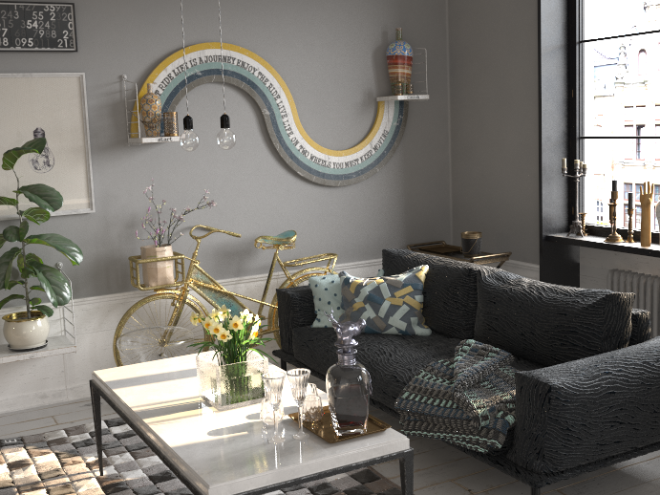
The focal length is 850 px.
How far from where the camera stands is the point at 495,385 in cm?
355

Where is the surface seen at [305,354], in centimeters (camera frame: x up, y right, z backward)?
(-58, -14, -464)

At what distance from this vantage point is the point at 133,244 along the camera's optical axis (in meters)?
5.06

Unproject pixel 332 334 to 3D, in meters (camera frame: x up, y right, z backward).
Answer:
(-0.48, 0.02, -4.66)

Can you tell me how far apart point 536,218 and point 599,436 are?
94.1 inches

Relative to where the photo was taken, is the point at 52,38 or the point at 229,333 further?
the point at 52,38

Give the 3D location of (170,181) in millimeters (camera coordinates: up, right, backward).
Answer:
(405, -972, -5127)

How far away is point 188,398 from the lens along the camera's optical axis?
3313 mm

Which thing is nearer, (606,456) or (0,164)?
(606,456)

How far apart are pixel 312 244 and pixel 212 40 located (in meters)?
1.47

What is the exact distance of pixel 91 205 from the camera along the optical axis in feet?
16.0

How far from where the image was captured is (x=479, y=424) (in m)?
3.31

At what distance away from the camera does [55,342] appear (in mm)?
4747

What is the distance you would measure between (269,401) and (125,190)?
2.56 m

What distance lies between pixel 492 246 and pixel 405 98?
1.18m

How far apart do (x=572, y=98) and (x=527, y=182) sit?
591 mm

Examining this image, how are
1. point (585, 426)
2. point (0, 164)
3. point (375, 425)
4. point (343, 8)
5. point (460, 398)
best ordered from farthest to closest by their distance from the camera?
point (343, 8) → point (0, 164) → point (460, 398) → point (585, 426) → point (375, 425)

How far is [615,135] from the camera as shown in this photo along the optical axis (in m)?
44.2

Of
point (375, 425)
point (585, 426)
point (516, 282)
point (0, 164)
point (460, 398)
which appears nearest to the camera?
point (375, 425)

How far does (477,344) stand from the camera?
3850 mm

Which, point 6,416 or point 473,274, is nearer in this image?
point 473,274

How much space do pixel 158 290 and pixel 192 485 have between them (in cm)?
247

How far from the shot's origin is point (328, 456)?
2.69 metres
